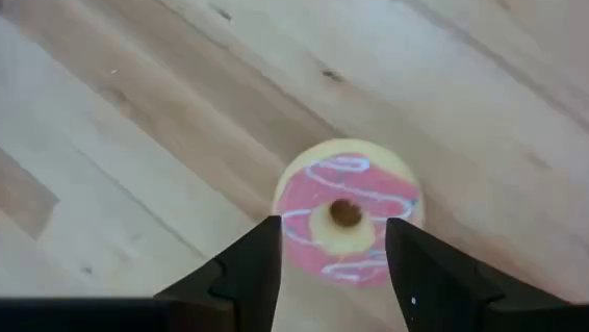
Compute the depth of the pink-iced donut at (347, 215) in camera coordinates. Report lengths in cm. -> 18.3cm
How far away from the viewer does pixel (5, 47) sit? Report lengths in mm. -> 250mm
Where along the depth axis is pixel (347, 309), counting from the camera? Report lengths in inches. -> 8.2in
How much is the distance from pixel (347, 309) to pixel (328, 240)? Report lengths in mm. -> 61mm
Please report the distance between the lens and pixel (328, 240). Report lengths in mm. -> 178mm
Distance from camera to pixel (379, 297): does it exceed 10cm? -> yes
